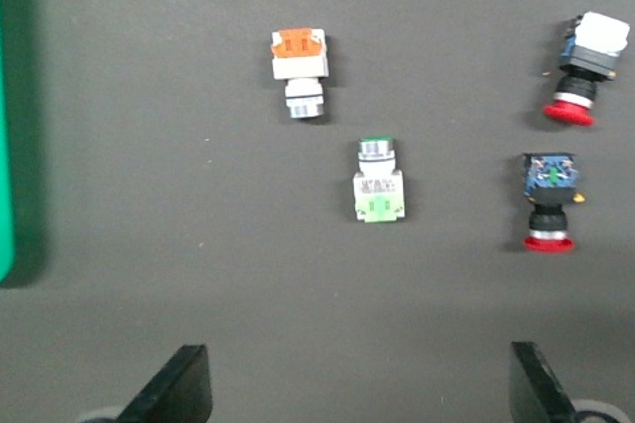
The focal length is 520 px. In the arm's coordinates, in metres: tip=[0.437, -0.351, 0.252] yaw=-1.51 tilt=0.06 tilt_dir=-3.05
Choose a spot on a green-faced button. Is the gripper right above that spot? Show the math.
Green-faced button: pixel (378, 182)
Spot straight below the gripper: (379, 220)
Gap right in the image ≈ 0.000 m
Gap up in the image ≈ 0.029 m
Image right, in the arm's axes = (cos(yaw), sin(yaw)) = (cos(-1.51), sin(-1.51)) = (0.061, -0.998)
Image up, in the arm's axes = (-sin(yaw), cos(yaw)) = (0.998, 0.061)
Move = gap right × image right + gap up × image up = 0.000 × (0.061, -0.998) + 0.029 × (0.998, 0.061) = (0.029, 0.002) m
New position = tip + move = (0.437, -0.351) + (0.029, 0.002) = (0.466, -0.349) m
Length of the move = √(0.029² + 0.002²) = 0.029 m
Lined up (within 0.02 m)? 0.029 ≥ 0.02, so no
